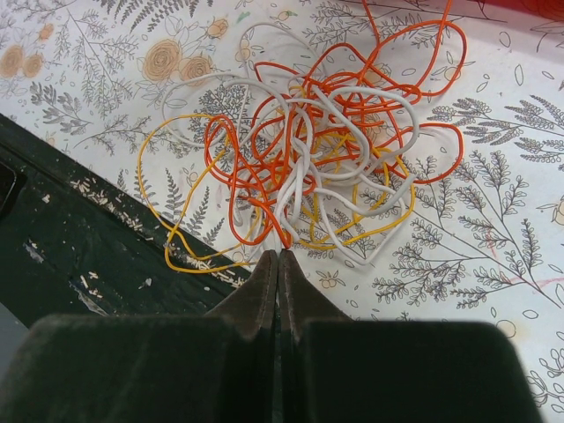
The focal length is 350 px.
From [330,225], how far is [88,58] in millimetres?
294

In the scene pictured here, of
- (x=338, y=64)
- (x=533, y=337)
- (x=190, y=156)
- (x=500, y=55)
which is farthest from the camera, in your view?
(x=190, y=156)

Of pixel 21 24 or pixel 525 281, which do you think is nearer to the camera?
pixel 525 281

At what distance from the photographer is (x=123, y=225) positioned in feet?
0.950

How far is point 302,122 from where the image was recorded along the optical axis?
0.206 metres

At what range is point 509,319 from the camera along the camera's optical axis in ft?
0.577

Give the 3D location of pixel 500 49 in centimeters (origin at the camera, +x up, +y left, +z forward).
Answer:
(9.8, -12.8, 20.1)

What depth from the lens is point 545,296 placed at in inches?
6.79

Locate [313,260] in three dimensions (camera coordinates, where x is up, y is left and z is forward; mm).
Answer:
(-28, -19, 218)

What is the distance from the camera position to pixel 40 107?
34.6 centimetres

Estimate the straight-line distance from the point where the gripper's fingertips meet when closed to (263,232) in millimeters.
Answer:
77

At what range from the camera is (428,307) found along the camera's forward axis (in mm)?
190

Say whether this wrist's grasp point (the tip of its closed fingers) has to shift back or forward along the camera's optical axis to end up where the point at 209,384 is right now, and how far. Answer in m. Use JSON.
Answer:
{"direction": "back", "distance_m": 0.118}

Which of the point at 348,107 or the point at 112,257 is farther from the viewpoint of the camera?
the point at 112,257

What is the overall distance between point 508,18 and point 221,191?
0.689ft

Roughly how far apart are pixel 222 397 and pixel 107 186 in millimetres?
308

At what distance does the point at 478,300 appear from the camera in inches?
7.18

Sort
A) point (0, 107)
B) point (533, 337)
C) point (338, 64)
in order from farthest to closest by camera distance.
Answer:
point (0, 107) → point (338, 64) → point (533, 337)

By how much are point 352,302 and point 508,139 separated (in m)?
0.127

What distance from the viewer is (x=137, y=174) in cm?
28.3

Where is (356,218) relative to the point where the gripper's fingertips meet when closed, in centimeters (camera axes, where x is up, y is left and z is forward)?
(1.7, -4.7, 6.4)

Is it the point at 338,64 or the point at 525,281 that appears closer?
the point at 525,281

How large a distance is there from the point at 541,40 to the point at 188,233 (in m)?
0.253

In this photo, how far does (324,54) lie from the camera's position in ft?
0.789

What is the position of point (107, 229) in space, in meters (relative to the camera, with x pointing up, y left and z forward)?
(-0.012, 0.148, 0.292)

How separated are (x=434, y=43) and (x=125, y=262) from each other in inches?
10.71

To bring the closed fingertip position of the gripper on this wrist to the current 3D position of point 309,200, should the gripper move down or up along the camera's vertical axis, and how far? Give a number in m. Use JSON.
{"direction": "up", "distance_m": 0.029}
